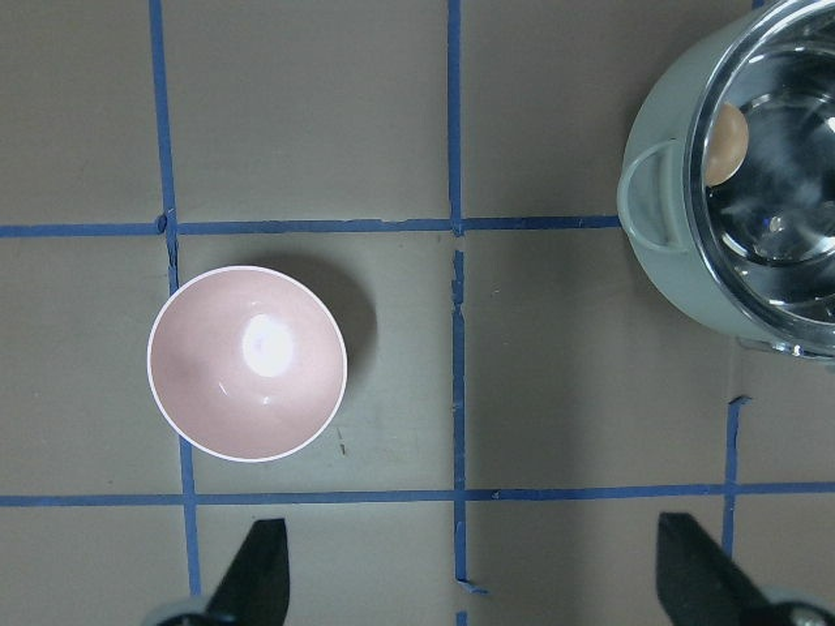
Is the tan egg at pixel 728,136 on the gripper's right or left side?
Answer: Right.
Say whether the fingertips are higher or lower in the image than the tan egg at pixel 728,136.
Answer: Lower.
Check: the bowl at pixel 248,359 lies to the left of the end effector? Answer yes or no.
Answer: Yes.
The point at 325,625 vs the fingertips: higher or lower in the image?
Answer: Lower.
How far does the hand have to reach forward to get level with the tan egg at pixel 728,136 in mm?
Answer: Approx. 277 mm.
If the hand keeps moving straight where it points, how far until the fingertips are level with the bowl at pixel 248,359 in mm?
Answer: Approx. 350 mm.
